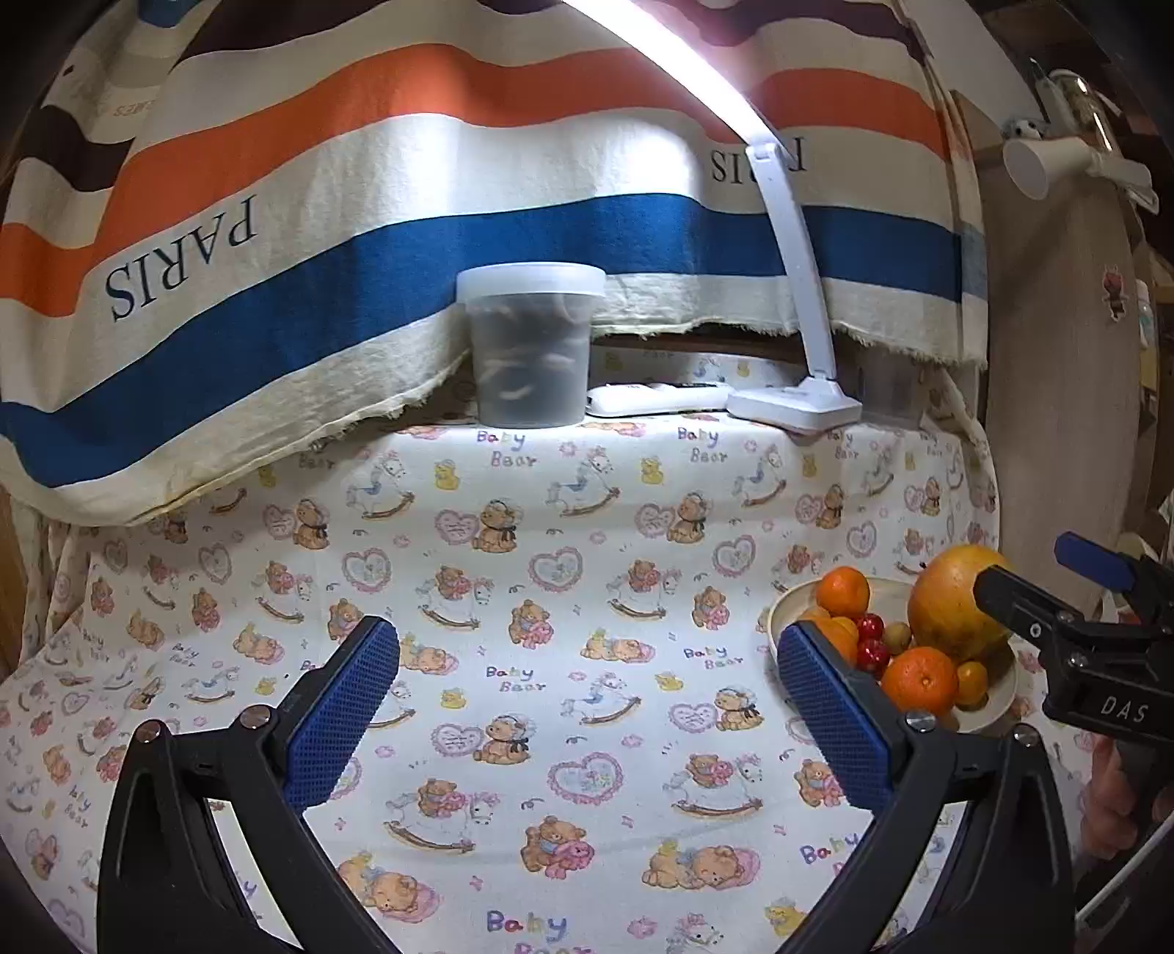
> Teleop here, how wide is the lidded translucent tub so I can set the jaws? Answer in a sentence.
It's about 0.080 m across.
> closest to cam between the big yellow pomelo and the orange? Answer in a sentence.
I'd say the orange.
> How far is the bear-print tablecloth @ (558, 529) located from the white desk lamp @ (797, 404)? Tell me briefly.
Straight line: 0.196 m.
